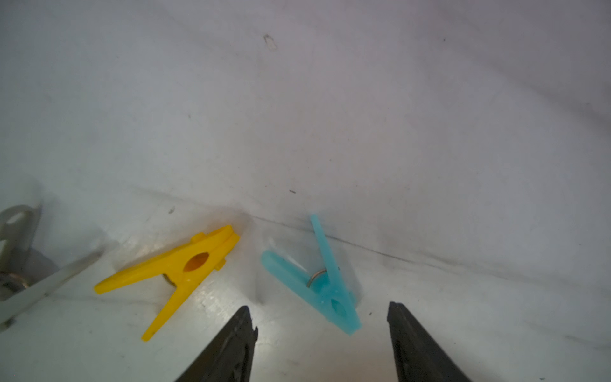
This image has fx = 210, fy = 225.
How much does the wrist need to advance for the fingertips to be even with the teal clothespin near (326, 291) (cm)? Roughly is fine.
1

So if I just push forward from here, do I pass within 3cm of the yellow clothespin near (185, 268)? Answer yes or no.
No

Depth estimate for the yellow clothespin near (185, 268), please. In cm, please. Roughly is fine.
9

